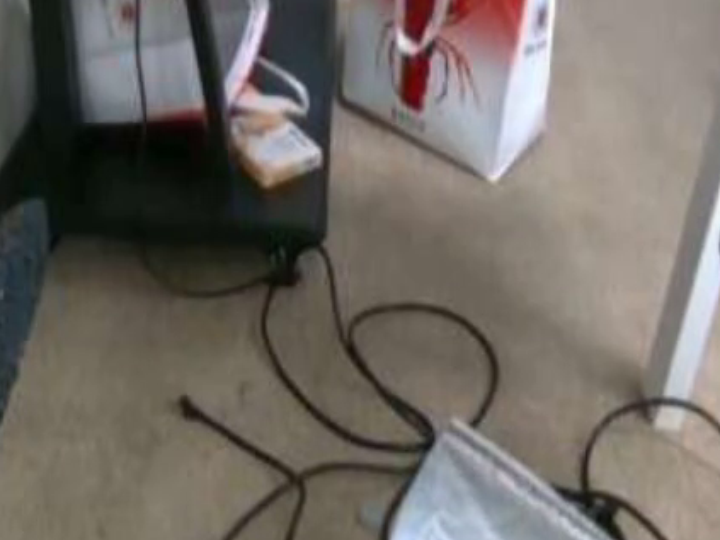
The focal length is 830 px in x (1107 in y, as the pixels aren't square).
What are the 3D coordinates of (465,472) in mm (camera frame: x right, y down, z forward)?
(58, 84, 472)

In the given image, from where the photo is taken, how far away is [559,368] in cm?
100.5

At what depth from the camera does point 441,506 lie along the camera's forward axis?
0.472m

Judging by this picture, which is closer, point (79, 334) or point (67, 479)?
point (67, 479)

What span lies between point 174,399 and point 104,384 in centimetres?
8.2

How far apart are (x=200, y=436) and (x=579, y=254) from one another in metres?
0.575

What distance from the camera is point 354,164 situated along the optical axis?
1268 millimetres

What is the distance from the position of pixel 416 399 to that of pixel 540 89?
1.690ft

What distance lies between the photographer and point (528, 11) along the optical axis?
1.163 meters

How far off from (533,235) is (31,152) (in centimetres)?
69.9

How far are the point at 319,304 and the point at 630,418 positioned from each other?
1.235 feet

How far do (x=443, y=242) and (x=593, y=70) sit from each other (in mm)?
593

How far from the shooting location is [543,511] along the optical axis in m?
0.454

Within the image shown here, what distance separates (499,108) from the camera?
4.013ft

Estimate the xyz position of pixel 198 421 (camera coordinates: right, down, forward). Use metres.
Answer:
(-0.175, 0.122, 0.893)

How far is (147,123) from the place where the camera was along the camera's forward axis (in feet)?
3.548

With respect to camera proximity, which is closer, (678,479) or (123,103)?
(678,479)

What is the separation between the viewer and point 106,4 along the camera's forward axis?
0.992 m

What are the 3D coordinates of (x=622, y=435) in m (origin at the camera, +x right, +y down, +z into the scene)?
(0.285, 0.133, 0.927)

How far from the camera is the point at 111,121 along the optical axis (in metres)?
1.072
